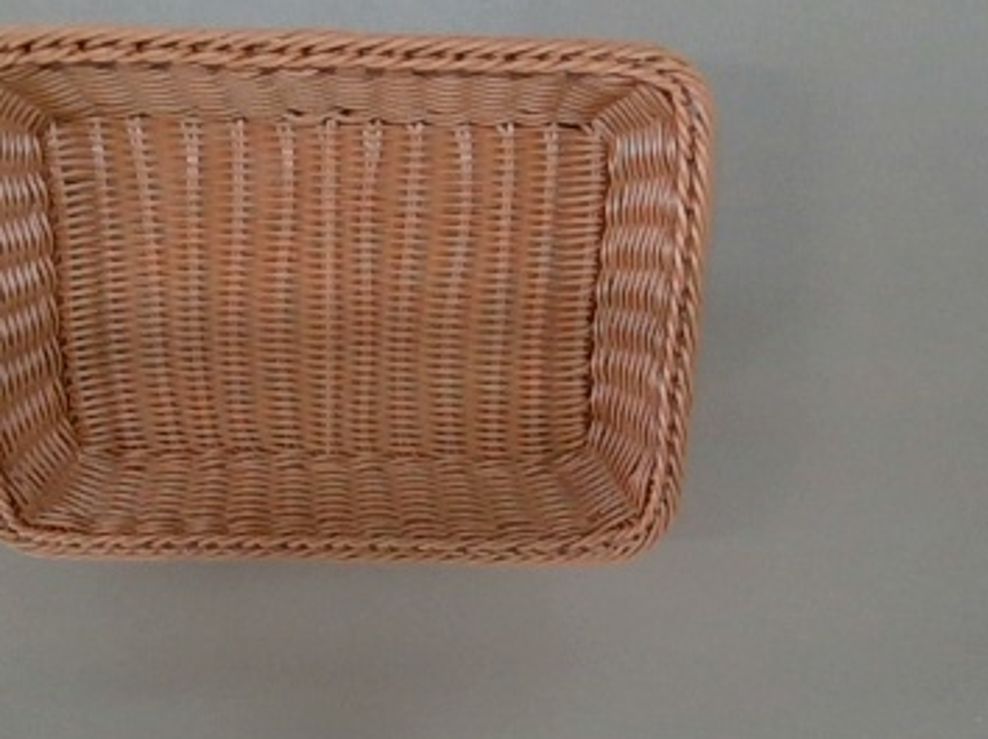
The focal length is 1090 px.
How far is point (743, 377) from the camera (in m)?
0.572
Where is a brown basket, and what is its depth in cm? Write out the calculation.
Pixel: (305, 294)
Edges: (314, 555), (319, 33)
Size in pixels = √((319 - 314)² + (555 - 33)²) = 522 px
Real size ≈ 24.0 cm
Distance from the camera = focal length · real size / size in pixels = 1090 · 24.0 / 522 = 50.1 cm
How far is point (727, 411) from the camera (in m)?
0.578
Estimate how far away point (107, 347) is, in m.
0.552
